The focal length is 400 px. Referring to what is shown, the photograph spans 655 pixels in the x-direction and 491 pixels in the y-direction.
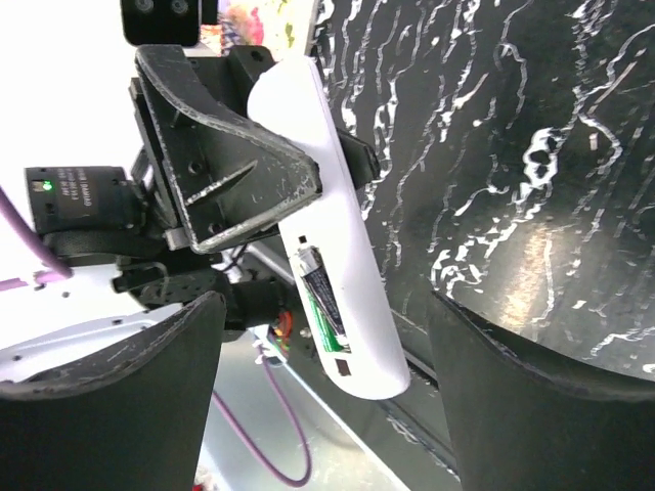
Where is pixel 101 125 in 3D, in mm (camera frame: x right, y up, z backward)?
(-351, 190, -606)

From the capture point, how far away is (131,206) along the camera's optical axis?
25.0 cm

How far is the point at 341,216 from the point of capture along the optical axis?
15.3cm

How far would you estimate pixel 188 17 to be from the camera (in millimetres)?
216

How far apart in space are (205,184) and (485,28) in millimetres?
273

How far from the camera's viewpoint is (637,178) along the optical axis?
0.838ft

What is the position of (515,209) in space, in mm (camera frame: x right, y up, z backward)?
(145, 32, -315)

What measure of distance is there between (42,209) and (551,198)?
13.07 inches

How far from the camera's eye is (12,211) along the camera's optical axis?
201mm

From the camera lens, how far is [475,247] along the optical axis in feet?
1.13

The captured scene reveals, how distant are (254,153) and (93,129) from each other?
0.57 m

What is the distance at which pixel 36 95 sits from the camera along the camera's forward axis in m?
0.55

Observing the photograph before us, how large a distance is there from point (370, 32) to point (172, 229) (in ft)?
1.09

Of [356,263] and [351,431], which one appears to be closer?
[356,263]

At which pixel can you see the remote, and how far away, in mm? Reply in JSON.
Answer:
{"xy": [342, 265], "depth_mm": 154}

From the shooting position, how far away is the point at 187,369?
0.352 feet

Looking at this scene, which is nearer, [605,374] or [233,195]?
[605,374]

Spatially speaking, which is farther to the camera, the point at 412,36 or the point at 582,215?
the point at 412,36
